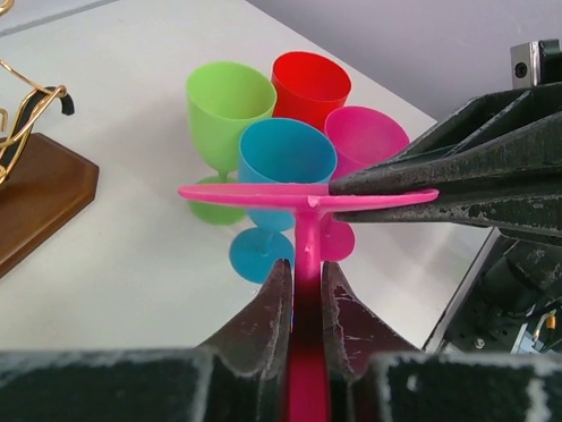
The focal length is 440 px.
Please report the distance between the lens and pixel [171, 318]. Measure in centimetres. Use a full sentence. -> Pixel [171, 318] sits 44 cm from the camera.
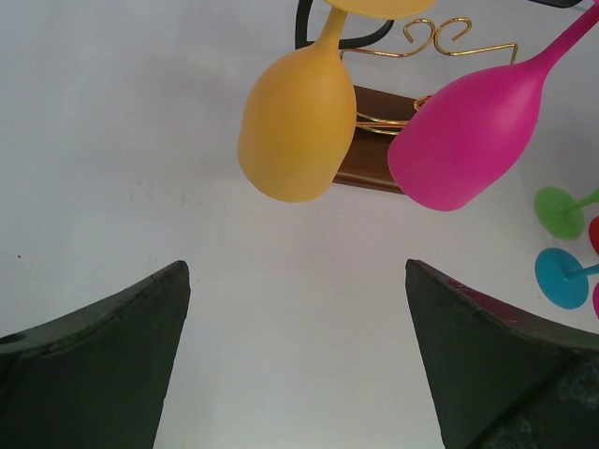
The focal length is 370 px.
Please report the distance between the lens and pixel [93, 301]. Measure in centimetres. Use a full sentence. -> Pixel [93, 301] sits 32 cm from the camera.
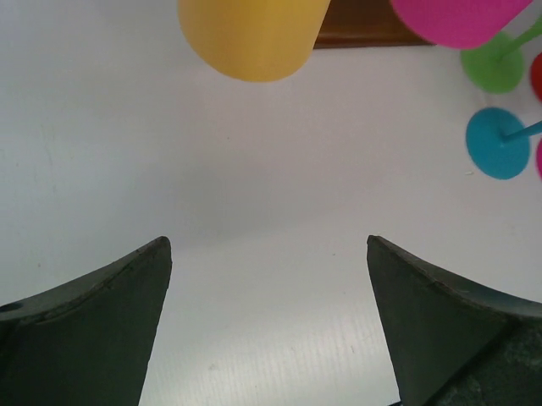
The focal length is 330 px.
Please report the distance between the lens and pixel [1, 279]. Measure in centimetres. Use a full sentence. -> Pixel [1, 279] sits 24 cm from the camera.
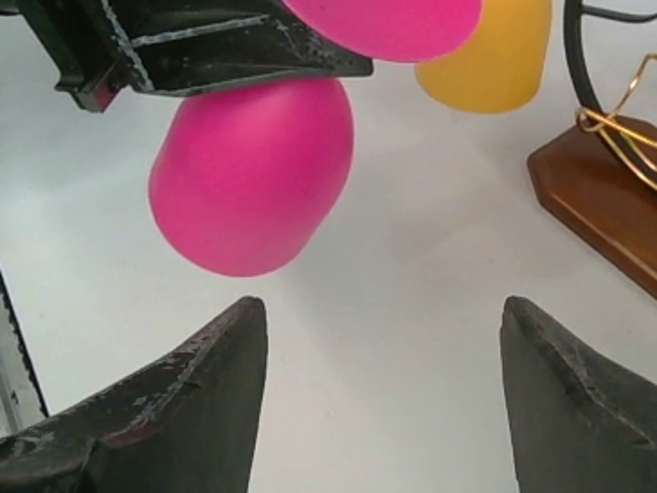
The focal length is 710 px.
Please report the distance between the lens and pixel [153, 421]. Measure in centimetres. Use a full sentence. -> Pixel [153, 421] sits 9 cm from the camera.
